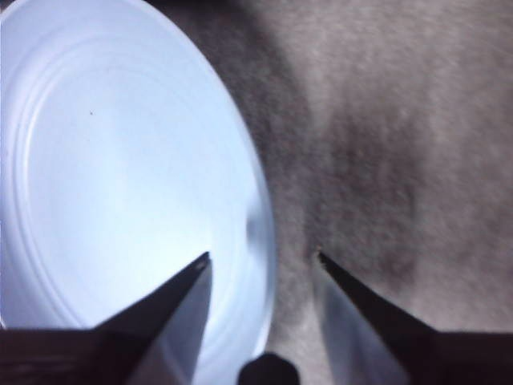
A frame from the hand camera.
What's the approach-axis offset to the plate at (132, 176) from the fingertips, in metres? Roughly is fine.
That'd be 0.05 m.
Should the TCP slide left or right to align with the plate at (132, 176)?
That's left.
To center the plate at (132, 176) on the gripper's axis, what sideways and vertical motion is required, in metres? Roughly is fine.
Shift 0.06 m left and 0.02 m up.
